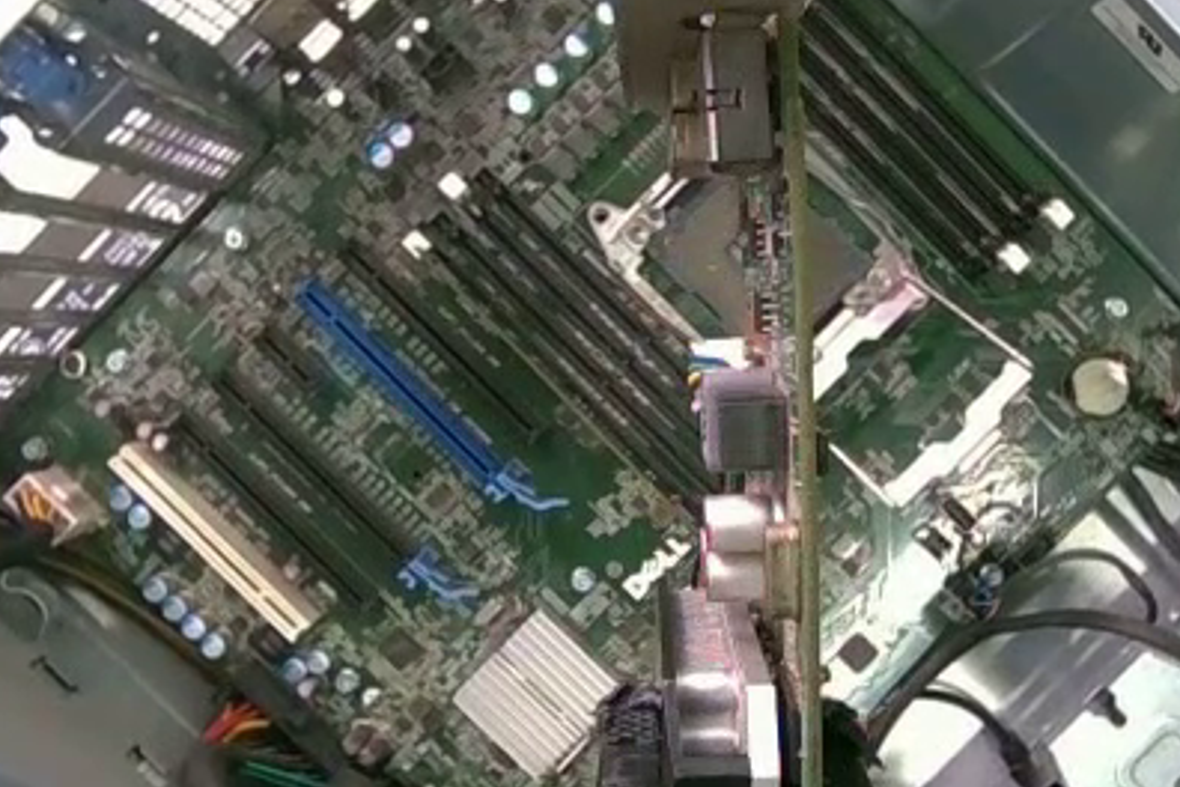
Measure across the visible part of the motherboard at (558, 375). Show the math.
Real size ≈ 30.8 cm
Opposite edges: (264, 675), (904, 25)
Size in the image = √((904 − 264)² + (675 − 25)²) = 912 px
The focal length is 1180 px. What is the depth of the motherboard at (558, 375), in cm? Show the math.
Distance = focal length × real size / size in the image = 1180 × 30.8 / 912 = 39.9 cm
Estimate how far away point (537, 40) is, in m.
0.39
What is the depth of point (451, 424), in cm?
39.7
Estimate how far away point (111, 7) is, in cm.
29.0
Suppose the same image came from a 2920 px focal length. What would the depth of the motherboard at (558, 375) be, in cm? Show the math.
Distance = focal length × real size / size in the image = 2920 × 30.8 / 912 = 98.6 cm
